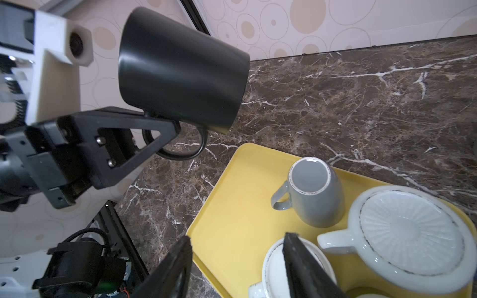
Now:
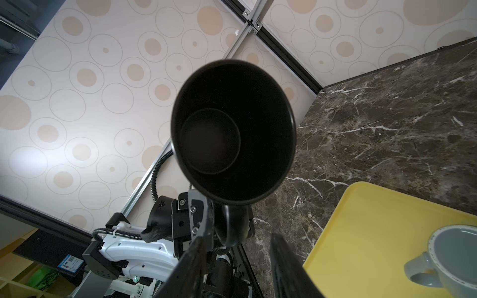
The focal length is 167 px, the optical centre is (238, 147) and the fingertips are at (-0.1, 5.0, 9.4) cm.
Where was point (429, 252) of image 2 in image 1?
[289, 179]
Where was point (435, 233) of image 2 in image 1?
[293, 165]
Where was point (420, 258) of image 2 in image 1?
[281, 187]
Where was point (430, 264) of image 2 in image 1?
[287, 189]
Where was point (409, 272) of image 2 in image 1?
[272, 202]
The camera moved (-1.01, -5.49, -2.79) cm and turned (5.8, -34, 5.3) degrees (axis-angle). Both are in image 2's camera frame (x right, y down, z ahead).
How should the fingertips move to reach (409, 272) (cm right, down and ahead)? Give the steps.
Match in image 1: (272, 202)
Lens distortion: small, but non-square pixels can throw off triangulation
Estimated depth ≈ 21.3 cm
Right of the camera ≈ 22.0 cm
Down from the camera ≈ 15.0 cm
Offset = (right, down, depth) - fingertips = (22.0, 15.0, 21.3) - (-0.1, 5.0, 9.4) = (22.1, 10.0, 11.9) cm
Is that point where the fingertips would close? no
